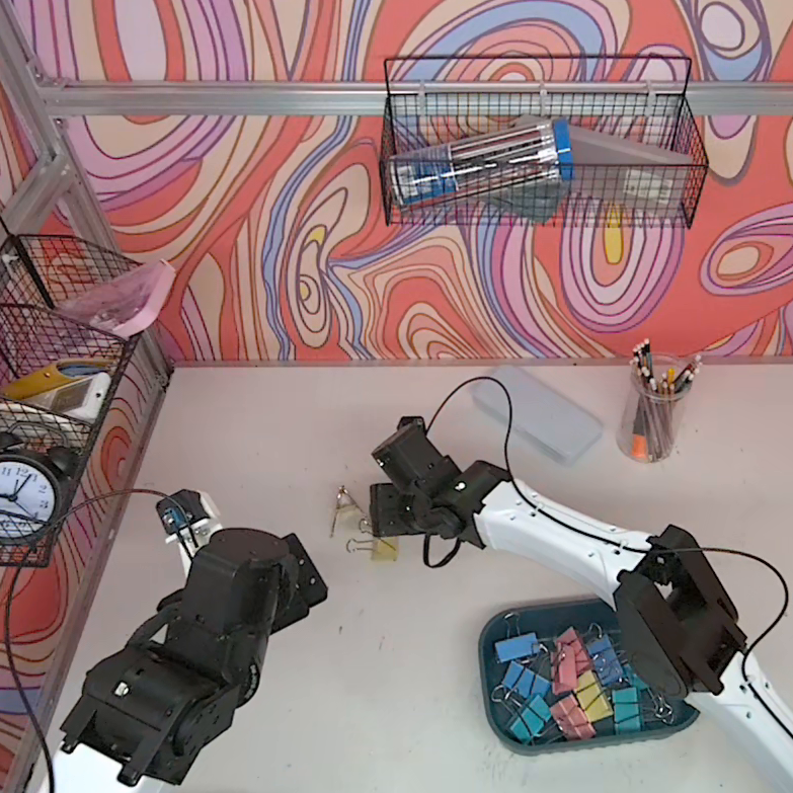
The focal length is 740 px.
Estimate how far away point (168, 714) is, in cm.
46.3
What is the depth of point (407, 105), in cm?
89.6
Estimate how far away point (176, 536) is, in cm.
59.1
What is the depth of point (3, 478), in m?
0.687
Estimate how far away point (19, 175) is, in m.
0.899
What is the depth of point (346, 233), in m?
1.081
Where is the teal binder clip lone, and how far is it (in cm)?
(531, 721), 84.1 cm
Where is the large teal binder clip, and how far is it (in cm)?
(624, 704), 85.7 cm
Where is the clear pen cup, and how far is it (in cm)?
(653, 402), 101.5 cm
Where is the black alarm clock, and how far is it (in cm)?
(10, 493), 68.7 cm
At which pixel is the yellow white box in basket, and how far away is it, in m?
(77, 386), 0.759 m
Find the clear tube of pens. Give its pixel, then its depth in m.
(543, 149), 0.798 m
